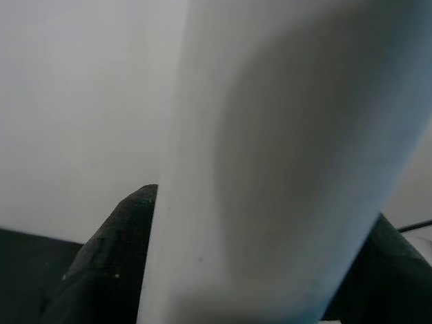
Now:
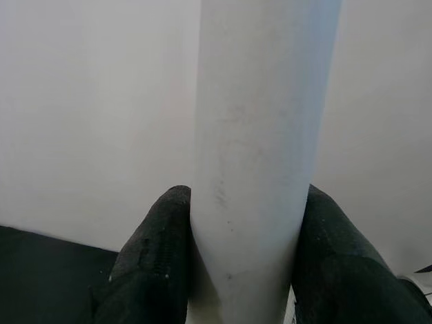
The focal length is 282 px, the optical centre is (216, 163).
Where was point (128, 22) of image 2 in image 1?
out of view
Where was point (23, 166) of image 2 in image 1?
out of view
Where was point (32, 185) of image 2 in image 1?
out of view
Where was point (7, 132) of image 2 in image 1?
out of view
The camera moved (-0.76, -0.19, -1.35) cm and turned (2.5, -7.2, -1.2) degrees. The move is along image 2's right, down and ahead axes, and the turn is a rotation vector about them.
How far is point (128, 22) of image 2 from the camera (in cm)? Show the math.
Match in image 1: out of view, so can't triangulate
Depth ≈ 32.5 cm
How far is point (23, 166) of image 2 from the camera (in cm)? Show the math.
Match in image 1: out of view, so can't triangulate
Depth ≈ 42.6 cm
